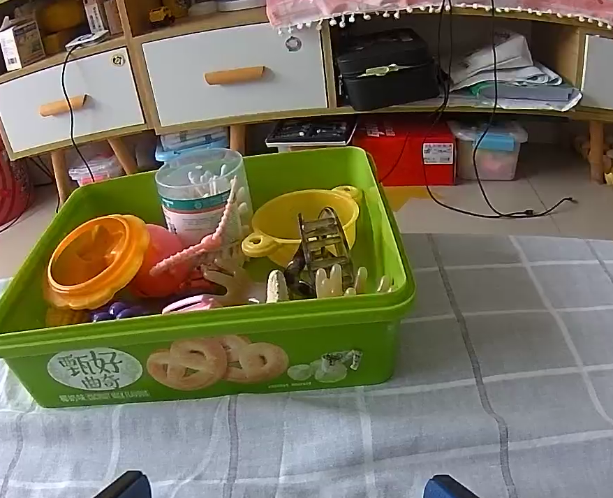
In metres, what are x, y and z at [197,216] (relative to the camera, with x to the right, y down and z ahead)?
(-0.075, -0.024, 0.360)

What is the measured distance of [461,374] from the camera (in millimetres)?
287

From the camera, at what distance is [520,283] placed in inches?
14.17

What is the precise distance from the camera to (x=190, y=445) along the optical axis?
25.6cm

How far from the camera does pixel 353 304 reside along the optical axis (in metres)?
0.249

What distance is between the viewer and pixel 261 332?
251 millimetres

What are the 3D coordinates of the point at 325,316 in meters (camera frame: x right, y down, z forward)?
(0.009, 0.032, 0.247)

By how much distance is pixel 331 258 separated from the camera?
31.1 cm

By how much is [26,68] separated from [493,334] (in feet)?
3.643

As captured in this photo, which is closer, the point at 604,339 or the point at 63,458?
the point at 63,458

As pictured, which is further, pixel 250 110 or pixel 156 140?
pixel 156 140

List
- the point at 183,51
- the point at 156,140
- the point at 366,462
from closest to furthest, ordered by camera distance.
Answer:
the point at 366,462 → the point at 183,51 → the point at 156,140

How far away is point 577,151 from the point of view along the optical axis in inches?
50.58

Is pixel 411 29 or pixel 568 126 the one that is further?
pixel 568 126

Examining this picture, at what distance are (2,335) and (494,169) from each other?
1087mm

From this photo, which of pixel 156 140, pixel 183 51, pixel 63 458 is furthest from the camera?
pixel 156 140

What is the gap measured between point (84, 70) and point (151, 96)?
0.534ft

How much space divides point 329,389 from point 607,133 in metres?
1.268

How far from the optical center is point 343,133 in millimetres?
1108

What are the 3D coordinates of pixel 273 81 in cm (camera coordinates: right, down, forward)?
(-6.4, -34.8, 103.5)

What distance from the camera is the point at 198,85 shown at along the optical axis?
1.040 m

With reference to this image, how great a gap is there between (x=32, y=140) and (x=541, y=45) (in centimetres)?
120.5

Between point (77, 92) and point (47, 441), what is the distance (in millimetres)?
965
